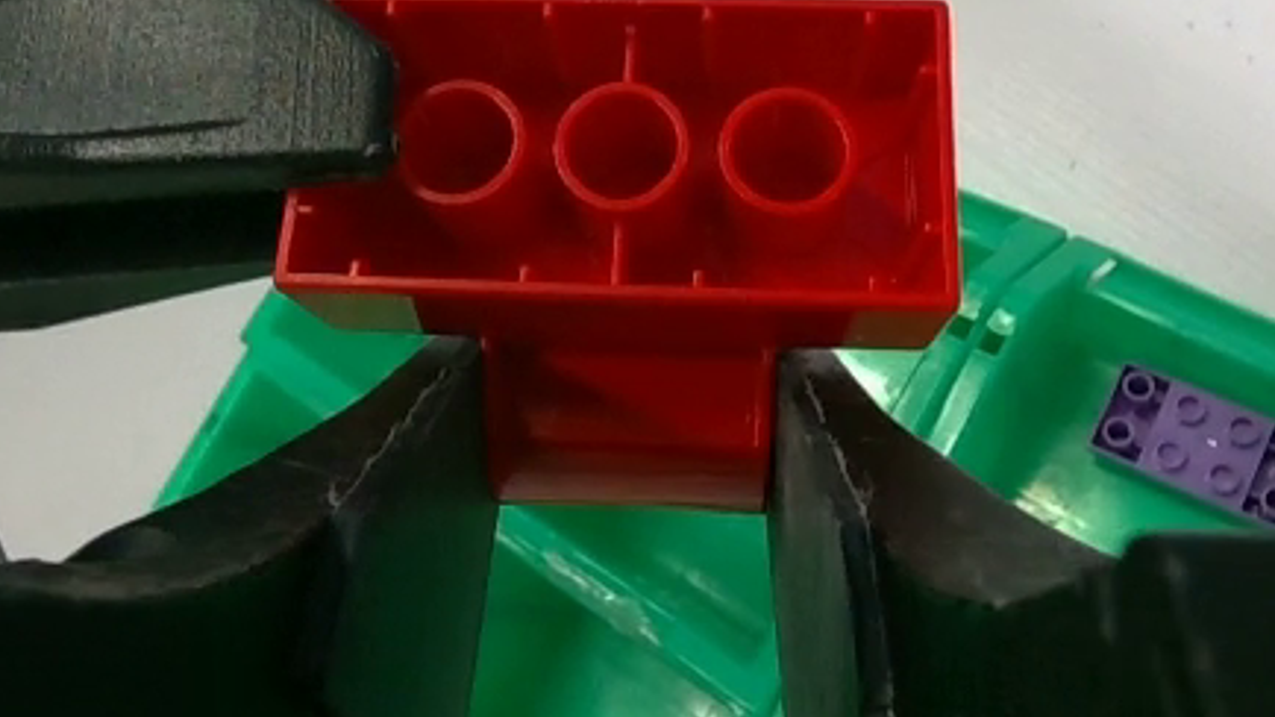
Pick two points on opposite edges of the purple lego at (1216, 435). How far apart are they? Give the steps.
Real size ≈ 3.0 cm
Opposite edges: (1192, 492), (1230, 403)
Size in pixels = √((1230 - 1192)² + (492 - 403)²) = 97 px
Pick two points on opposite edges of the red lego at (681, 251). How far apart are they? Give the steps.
Real size ≈ 6.4 cm
Opposite edges: (283, 243), (959, 257)
Size in pixels = √((959 - 283)² + (257 - 243)²) = 676 px
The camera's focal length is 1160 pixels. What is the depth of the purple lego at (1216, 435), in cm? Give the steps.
Distance from the camera = focal length · real size / size in pixels = 1160 · 3.0 / 97 = 35.9 cm
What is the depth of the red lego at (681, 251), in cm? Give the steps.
Distance from the camera = focal length · real size / size in pixels = 1160 · 6.4 / 676 = 11.0 cm
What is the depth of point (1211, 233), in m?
0.398
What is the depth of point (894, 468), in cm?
9.2
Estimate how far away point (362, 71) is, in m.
0.109
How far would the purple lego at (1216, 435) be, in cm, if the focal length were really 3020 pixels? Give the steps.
Distance from the camera = focal length · real size / size in pixels = 3020 · 3.0 / 97 = 93.4 cm
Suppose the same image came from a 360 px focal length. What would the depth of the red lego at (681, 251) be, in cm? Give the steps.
Distance from the camera = focal length · real size / size in pixels = 360 · 6.4 / 676 = 3.4 cm
